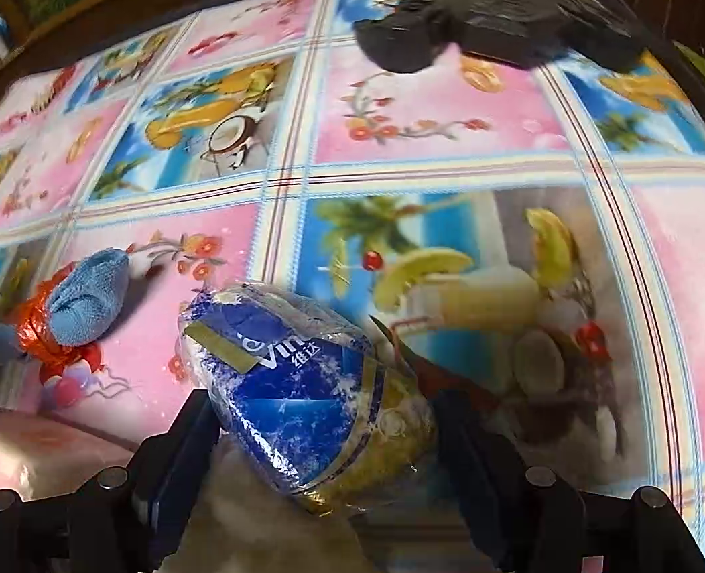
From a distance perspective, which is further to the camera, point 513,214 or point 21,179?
point 21,179

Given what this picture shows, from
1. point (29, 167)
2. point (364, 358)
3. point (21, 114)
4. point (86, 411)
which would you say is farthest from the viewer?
point (21, 114)

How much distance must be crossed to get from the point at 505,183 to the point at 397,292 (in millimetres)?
68

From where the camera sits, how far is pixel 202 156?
0.675 feet

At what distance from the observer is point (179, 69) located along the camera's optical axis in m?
0.277

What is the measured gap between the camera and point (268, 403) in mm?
101

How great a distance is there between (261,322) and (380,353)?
0.040 meters

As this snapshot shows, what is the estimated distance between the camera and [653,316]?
12.0cm

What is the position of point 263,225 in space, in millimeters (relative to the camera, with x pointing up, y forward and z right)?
(26, 171, -37)

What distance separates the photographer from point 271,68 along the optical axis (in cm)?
24.3

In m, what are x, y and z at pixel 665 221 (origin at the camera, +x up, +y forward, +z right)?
(0.028, 0.137, 0.133)

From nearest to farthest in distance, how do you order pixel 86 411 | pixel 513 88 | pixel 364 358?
pixel 364 358 → pixel 86 411 → pixel 513 88

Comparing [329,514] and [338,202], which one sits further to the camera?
[338,202]

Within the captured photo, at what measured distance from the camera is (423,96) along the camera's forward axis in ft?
0.658

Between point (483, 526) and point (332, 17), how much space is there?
0.332 metres

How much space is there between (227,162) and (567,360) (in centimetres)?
17.8

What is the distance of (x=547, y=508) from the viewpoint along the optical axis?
0.068m

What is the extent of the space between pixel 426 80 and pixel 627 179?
119 millimetres

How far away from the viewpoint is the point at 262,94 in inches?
8.97

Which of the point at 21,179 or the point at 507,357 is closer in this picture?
the point at 507,357

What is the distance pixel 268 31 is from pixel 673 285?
0.318m

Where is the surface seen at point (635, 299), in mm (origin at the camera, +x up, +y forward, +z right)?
(-4, 125, 103)

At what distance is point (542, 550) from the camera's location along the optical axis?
0.057m
